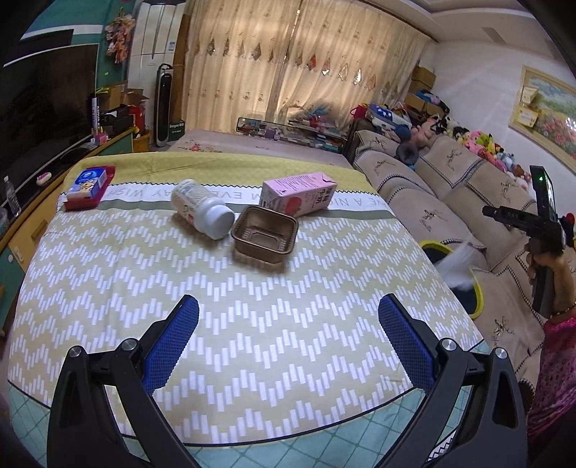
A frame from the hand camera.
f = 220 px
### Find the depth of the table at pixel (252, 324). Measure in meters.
0.198 m

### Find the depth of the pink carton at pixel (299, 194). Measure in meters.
0.301 m

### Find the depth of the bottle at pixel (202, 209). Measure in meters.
0.249 m

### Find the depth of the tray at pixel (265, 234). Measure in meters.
0.289 m

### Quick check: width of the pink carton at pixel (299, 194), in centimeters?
6.2 cm

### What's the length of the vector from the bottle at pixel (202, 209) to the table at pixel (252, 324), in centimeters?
14.3 cm

